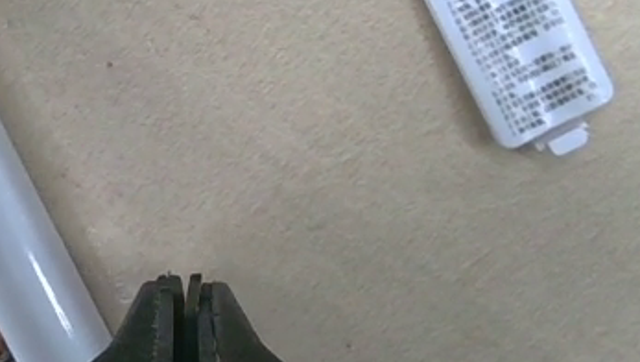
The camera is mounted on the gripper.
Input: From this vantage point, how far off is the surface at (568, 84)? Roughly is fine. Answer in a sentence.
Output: Measured from the camera, the surface at (568, 84) is 160 mm away.
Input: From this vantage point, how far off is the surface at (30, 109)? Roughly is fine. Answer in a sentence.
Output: Measured from the camera, the surface at (30, 109) is 158 mm away.
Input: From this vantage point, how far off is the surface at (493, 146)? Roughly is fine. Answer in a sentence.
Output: Measured from the camera, the surface at (493, 146) is 170 mm away.
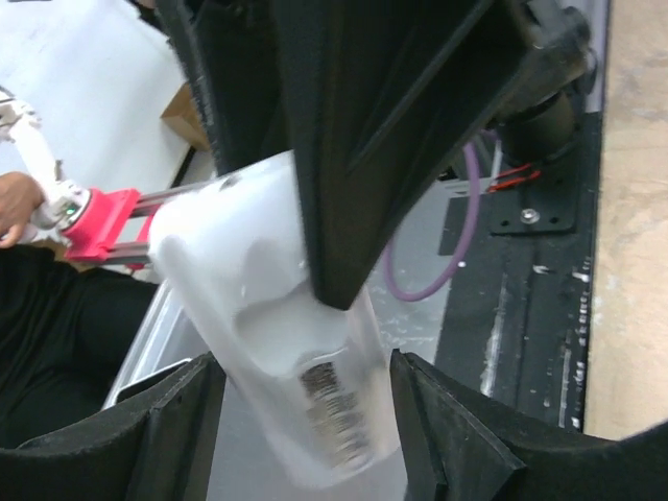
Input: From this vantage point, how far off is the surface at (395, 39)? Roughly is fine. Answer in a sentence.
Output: Measured from the camera, the surface at (395, 39) is 97 mm away.
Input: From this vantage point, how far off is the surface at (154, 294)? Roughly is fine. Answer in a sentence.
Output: Measured from the camera, the surface at (154, 294) is 750 mm away.
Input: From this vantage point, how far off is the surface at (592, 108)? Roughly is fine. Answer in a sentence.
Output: Measured from the camera, the surface at (592, 108) is 426 mm away.
